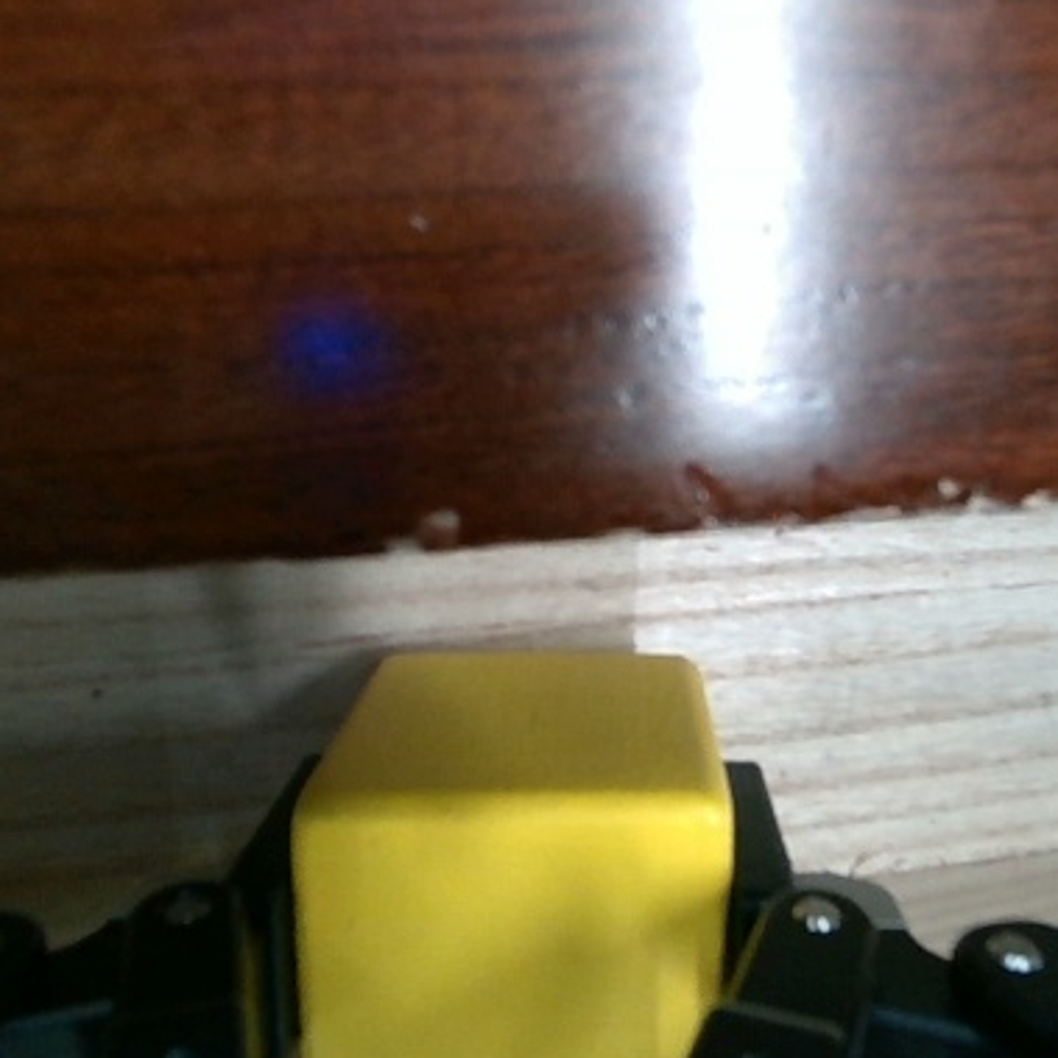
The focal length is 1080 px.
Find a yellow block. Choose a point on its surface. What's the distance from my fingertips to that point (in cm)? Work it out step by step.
Where the fingertips would meet: at (538, 819), depth ≈ 16.4 cm
Yellow block: at (512, 824), depth ≈ 12.0 cm
Ahead = object depth − fingertip depth = 12.0 − 16.4 = -4.4 cm
Right of the fingertips ≈ 0.0 cm
Down from the fingertips ≈ -1.5 cm
Distance = √(ahead² + right² + down²) = √((-4.4)² + 0.0² + (-1.5)²) = 4.6 cm
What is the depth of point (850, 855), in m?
0.195
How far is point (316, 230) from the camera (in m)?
0.079
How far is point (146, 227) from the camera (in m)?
0.077
